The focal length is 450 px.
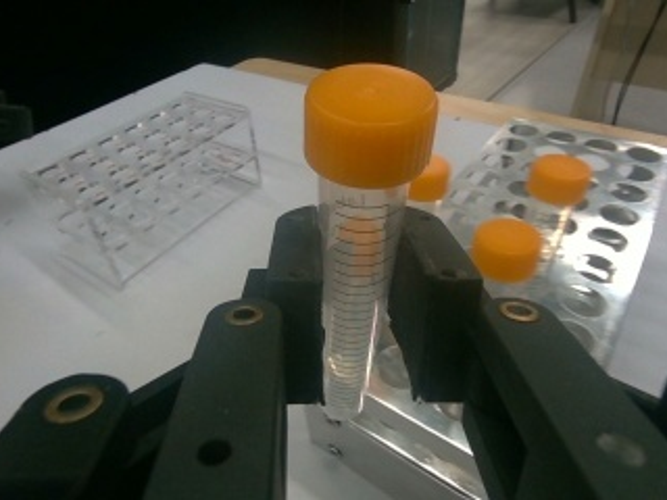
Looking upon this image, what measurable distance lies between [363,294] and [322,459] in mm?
161

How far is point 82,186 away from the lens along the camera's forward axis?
0.296 meters

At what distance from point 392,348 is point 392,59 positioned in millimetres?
1585

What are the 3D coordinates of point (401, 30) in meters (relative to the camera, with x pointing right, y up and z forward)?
(0.228, 0.744, 1.531)

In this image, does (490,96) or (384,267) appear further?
(490,96)

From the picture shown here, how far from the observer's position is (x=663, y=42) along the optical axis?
4.067 feet

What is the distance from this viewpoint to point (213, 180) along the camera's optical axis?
0.361 meters

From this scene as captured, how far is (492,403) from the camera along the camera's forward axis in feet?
0.238

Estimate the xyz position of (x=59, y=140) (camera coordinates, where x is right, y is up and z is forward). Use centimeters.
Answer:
(-31.0, 12.4, 50.1)

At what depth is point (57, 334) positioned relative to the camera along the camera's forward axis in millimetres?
289

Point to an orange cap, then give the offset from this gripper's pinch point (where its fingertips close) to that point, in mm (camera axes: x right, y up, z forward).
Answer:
(369, 113), offset (-1, 25, -50)

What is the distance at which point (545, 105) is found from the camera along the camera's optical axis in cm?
206.3

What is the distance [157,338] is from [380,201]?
9.77 inches

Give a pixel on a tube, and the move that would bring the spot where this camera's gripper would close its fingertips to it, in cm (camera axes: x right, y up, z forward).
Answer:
(359, 271), offset (-0.1, 0.2, -2.6)

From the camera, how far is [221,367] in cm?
6.1

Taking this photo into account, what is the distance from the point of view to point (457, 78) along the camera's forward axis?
2352 millimetres

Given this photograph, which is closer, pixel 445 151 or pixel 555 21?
pixel 445 151

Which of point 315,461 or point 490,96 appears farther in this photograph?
point 490,96
